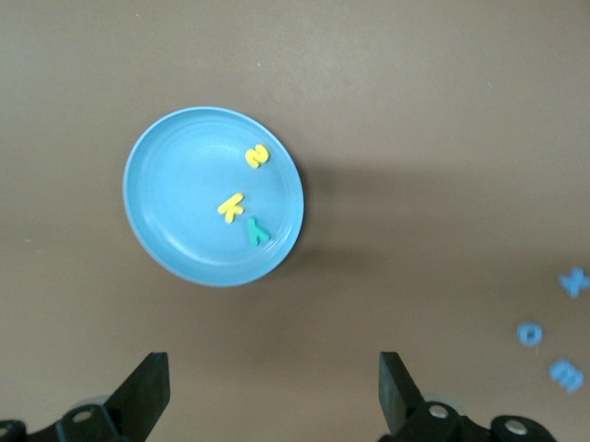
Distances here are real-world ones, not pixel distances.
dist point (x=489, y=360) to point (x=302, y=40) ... 0.431 m
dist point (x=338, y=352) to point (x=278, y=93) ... 0.318 m
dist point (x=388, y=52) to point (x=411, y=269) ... 0.234 m
